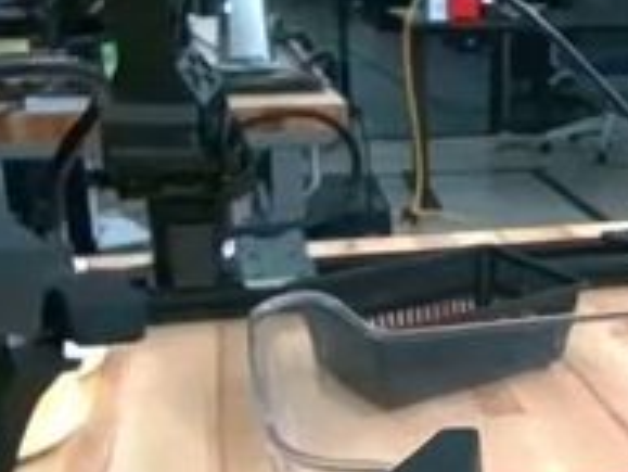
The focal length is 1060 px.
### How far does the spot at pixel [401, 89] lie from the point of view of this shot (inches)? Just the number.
183.9

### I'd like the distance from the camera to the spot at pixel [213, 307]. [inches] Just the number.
30.2

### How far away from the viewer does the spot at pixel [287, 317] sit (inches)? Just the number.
30.1

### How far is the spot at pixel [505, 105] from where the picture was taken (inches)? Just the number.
197.7

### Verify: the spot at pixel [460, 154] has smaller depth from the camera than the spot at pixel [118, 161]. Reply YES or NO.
NO

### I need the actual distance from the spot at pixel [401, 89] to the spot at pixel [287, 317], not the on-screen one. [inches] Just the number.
156.9

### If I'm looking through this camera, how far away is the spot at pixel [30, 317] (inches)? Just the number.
15.6

